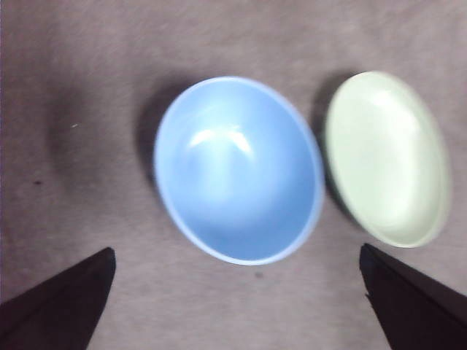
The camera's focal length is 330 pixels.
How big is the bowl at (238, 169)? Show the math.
Actual size ≈ 13.7 cm
Edges: (238, 77), (238, 263)
Size in pixels = 263 - 77 = 186 px
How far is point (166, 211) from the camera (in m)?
0.260
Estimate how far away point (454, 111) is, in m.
0.508
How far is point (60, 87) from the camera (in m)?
0.239
